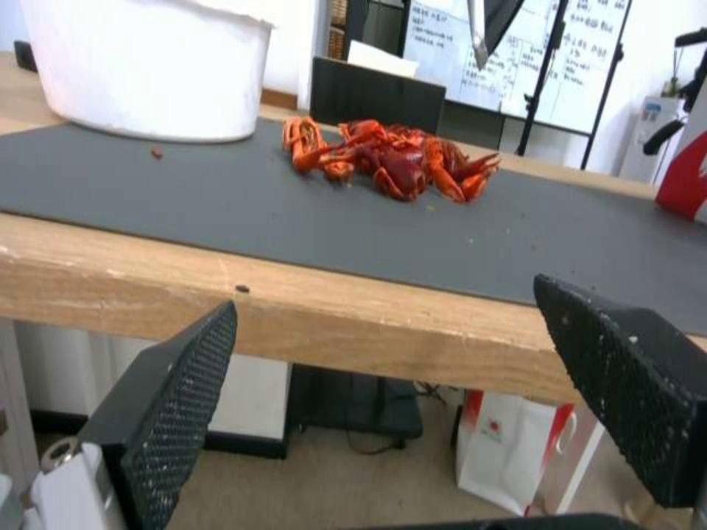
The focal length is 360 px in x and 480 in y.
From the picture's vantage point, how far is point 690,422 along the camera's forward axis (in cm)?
6.4

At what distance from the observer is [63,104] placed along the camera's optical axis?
293mm

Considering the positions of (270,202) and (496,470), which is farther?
(496,470)

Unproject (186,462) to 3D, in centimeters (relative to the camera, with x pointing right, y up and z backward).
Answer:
(-3.9, -3.5, -8.5)

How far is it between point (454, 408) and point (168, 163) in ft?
4.195

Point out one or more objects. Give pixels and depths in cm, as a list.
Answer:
- crayfish (390, 158): 30.0 cm

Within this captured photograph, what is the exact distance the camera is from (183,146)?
30.8 cm

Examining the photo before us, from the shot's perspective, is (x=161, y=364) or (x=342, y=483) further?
(x=342, y=483)

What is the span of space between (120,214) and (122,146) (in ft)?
0.416

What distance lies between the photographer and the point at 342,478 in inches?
41.45

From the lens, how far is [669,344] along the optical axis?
7.7 centimetres

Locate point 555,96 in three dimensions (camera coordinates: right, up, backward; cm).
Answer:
(142.7, 90.9, -247.1)

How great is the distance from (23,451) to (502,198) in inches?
45.99

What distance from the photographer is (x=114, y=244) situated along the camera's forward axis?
0.157 meters

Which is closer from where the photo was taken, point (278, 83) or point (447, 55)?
point (278, 83)

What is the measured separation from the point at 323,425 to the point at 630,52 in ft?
9.409

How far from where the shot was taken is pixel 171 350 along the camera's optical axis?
87 mm

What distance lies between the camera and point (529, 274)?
0.217 meters
